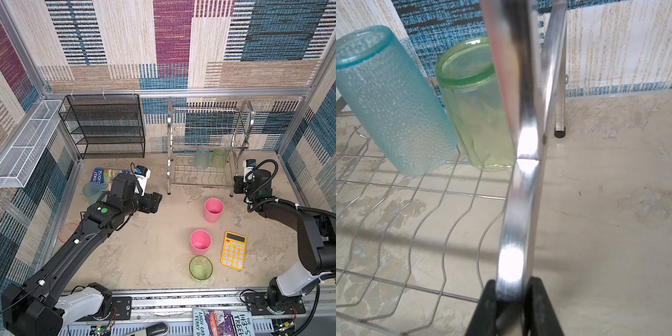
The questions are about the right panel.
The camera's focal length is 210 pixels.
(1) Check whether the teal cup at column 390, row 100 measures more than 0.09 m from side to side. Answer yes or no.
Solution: no
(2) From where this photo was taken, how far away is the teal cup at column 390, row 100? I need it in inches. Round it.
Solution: Roughly 7 in.
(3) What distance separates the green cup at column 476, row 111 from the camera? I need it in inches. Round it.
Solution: Depth: 7 in.
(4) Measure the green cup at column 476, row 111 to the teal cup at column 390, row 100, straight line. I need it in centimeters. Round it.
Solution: About 7 cm.
